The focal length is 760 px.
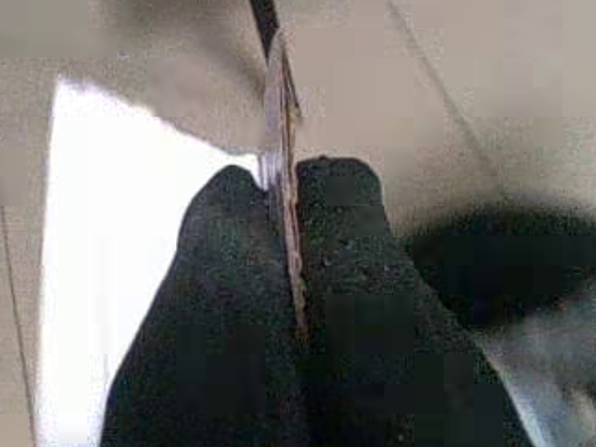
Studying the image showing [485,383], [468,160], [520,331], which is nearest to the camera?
[485,383]

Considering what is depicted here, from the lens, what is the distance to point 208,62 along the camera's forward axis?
0.949 m

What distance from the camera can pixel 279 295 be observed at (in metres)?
0.068

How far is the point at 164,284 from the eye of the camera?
6.9 centimetres

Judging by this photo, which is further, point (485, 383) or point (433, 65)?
point (433, 65)

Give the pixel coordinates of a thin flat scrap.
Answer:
[279, 149]

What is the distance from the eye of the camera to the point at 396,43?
93.6 centimetres

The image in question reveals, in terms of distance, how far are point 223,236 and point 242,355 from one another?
1.5 cm

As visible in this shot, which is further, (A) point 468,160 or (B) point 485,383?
(A) point 468,160

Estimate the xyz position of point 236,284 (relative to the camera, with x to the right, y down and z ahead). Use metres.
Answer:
(-0.006, 0.005, 0.067)

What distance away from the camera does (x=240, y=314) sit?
65 millimetres

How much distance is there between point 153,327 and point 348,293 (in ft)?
0.056

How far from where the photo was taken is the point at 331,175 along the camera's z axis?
0.086 meters

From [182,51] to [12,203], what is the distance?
293 mm

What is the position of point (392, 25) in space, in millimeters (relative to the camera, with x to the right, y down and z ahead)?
(119, -251, 946)

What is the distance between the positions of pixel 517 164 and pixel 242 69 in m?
0.345

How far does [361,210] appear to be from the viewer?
78 millimetres

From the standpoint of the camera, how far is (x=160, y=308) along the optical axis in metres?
0.066
